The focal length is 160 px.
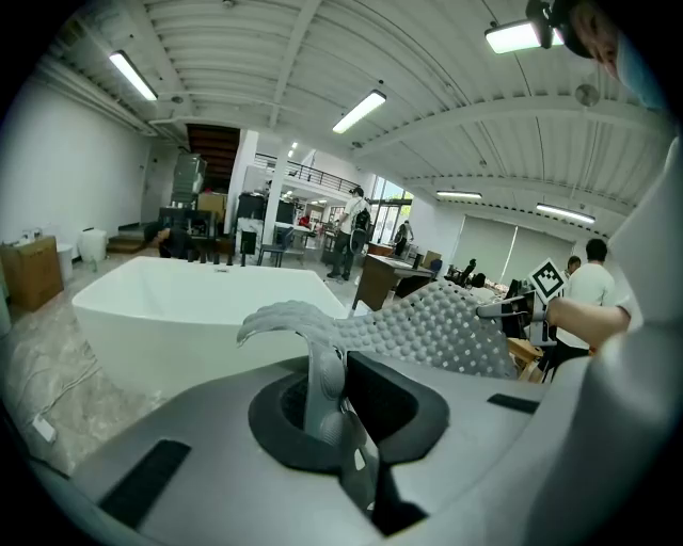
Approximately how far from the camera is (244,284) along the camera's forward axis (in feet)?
3.056

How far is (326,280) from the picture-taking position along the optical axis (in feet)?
9.400

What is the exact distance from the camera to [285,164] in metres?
2.815

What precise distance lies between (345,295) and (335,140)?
3.328m

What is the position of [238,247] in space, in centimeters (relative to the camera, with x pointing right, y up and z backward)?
(-184.9, 45.2, -256.7)

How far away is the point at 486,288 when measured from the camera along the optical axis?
389.4 centimetres

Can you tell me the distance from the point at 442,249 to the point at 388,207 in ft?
8.494

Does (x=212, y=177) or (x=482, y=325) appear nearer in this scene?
(x=482, y=325)

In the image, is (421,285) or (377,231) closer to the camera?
(421,285)

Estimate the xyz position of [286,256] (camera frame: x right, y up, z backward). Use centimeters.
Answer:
(-135.0, 40.6, -376.4)

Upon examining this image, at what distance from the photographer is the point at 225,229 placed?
9.520 feet

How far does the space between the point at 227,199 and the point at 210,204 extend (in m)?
0.375

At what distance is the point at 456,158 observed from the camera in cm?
227.9

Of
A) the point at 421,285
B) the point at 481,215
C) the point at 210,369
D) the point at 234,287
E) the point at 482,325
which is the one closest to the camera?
the point at 482,325

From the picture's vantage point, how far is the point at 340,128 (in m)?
2.013

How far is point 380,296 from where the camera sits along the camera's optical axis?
167.9 cm

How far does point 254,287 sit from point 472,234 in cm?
617.6
